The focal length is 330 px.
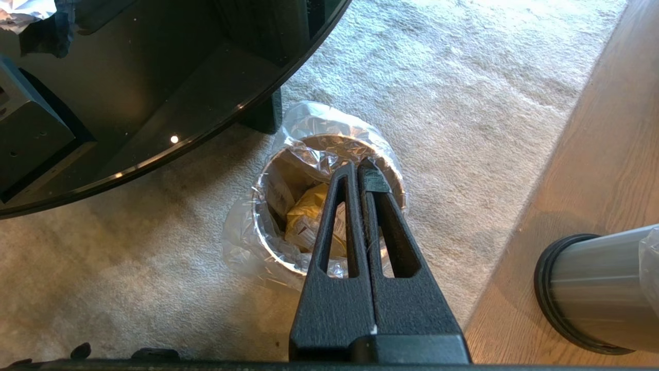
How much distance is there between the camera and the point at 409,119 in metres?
0.777

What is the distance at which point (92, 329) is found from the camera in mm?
648

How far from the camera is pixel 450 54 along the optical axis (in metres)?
0.828

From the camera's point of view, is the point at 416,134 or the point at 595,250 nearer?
the point at 595,250

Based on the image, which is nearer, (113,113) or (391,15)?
(113,113)

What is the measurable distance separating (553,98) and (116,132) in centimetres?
89.2

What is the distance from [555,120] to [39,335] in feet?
3.988

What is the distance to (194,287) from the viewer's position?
2.210 ft

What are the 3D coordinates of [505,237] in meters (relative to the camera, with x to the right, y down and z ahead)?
(0.367, 0.106, 0.682)

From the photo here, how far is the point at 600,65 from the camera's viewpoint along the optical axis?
2.631ft

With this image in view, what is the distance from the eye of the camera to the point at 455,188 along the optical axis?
71.9 centimetres

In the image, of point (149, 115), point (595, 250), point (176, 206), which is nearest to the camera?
point (149, 115)

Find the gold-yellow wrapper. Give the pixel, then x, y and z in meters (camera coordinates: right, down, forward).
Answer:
(309,217), at (-0.031, 0.044, 0.475)

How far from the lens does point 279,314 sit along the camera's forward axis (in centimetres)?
66.4

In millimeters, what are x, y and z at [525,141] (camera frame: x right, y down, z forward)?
(449, -105, 746)

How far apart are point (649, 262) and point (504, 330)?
0.274 meters

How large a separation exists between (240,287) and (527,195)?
0.647 meters

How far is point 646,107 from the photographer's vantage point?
773 mm
